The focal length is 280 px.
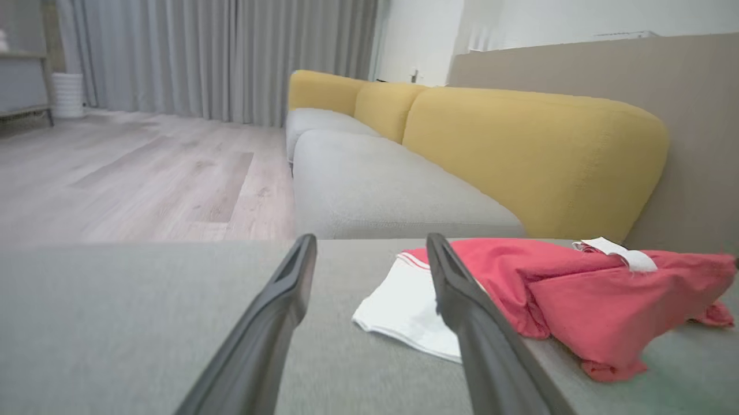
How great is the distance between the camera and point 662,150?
2.244 ft

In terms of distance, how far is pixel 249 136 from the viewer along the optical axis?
2617 mm

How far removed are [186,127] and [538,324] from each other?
3.059 metres

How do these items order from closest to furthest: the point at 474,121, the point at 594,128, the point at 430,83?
the point at 594,128
the point at 474,121
the point at 430,83

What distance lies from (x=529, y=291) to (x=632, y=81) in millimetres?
947

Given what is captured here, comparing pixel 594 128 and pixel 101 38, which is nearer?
pixel 594 128

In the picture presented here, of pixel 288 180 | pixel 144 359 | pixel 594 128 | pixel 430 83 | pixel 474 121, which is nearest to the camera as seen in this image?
pixel 144 359

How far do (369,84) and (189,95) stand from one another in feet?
6.520

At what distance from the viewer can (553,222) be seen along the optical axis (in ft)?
2.443

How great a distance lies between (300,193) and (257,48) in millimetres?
2837

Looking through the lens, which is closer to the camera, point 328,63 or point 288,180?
point 288,180

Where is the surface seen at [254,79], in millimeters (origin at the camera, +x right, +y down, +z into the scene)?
(-1259, -1555, 3050)

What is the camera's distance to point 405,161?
1047mm

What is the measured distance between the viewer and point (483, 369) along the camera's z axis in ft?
0.210

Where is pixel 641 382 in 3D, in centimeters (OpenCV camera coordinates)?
(25.5, 15.2, 25.1)

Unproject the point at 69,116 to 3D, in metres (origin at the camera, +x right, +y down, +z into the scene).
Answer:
(-2.412, -0.841, 2.131)

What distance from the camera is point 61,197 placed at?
1081mm

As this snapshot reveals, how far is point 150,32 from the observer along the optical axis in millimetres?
2617

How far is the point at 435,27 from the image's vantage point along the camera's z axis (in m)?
1.921

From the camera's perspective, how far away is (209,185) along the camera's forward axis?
4.760ft

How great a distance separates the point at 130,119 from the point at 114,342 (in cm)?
320.1

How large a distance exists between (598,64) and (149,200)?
1784mm

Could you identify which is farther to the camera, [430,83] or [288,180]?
[430,83]
